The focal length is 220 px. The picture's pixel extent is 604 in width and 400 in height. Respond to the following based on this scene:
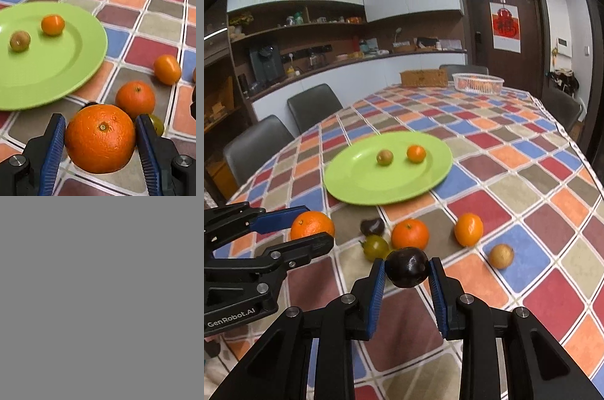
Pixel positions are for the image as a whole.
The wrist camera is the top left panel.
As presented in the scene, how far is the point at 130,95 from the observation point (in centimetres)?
21.1

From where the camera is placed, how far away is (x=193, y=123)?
22.5 centimetres

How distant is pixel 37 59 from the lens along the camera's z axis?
27.7 centimetres

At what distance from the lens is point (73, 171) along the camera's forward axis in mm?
193

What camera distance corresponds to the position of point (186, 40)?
0.318 meters

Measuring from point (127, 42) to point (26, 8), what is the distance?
0.593ft

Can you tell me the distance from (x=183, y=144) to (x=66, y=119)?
0.401ft

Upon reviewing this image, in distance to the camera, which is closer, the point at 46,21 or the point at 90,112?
the point at 90,112

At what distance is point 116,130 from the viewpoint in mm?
111

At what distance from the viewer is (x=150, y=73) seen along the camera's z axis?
0.886 ft

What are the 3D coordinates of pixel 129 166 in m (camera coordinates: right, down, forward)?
(0.029, 0.064, 0.197)

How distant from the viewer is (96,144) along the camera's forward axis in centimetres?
10.9

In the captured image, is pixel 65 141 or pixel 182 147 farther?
pixel 182 147

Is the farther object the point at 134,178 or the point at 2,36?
the point at 2,36

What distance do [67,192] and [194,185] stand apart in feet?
0.446

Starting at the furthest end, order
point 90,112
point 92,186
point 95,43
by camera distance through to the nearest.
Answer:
point 95,43 > point 92,186 > point 90,112

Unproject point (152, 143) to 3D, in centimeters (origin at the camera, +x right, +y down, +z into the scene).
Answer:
(2.5, 2.2, 10.0)

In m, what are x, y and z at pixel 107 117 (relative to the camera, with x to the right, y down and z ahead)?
(0.005, 0.010, 0.114)

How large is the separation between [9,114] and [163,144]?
0.594ft

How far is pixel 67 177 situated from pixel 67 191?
0.044ft

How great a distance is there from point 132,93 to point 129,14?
205mm

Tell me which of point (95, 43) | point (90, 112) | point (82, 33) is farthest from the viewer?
point (82, 33)

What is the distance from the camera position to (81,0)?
39.1 cm
